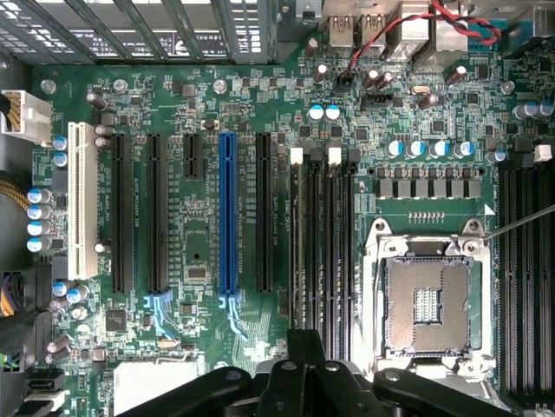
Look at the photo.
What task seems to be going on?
Working on a computer's insides
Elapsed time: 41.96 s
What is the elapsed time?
The elapsed time is 41.96 s.
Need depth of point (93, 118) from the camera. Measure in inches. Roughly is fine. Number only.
8
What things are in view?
A green circuit board with a processor socket, memory slots, expansion slots, capacitors, red and black wires, and a black gripper.
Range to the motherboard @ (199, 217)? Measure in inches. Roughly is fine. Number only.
8
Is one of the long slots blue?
Yes, one of the long slots is blue.
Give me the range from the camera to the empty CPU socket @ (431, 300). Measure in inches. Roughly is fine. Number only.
8
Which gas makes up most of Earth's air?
Nitrogen
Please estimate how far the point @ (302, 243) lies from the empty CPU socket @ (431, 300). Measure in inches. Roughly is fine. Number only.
3
